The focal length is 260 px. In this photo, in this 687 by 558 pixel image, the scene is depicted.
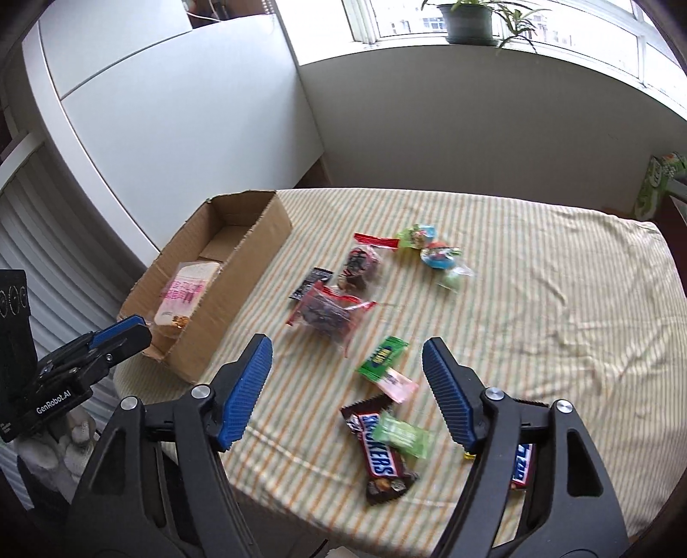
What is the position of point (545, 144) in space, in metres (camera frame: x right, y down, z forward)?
(0.552, -0.345, 0.505)

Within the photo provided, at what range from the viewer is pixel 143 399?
242mm

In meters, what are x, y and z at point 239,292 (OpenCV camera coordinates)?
(-0.123, 0.026, 0.293)

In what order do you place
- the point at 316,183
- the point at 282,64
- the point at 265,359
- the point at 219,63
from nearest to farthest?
the point at 265,359 → the point at 219,63 → the point at 282,64 → the point at 316,183

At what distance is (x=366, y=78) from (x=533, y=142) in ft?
1.612

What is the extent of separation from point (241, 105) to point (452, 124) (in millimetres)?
544

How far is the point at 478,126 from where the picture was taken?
56.9 centimetres

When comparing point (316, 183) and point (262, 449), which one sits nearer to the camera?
point (262, 449)

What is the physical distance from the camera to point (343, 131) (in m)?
0.750

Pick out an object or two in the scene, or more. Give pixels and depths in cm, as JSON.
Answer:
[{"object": "red-edged dried fruit packs", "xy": [330, 313], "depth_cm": 23.0}, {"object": "cardboard box", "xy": [241, 274], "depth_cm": 28.8}, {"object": "round candies", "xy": [434, 253], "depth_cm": 26.2}, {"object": "pale green wrapper", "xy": [406, 435], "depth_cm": 16.1}, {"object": "striped cloth", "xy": [536, 300], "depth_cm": 21.2}, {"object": "green sweet", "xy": [381, 356], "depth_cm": 21.6}]

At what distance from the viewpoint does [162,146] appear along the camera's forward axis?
0.352 m

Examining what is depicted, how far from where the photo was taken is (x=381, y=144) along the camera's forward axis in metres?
0.736

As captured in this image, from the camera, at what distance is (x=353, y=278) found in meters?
0.263

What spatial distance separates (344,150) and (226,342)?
0.728 meters

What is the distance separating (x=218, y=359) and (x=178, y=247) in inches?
8.22

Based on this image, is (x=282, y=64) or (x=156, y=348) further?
(x=282, y=64)

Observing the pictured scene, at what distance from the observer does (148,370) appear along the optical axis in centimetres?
27.0

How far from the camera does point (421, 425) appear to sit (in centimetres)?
17.6
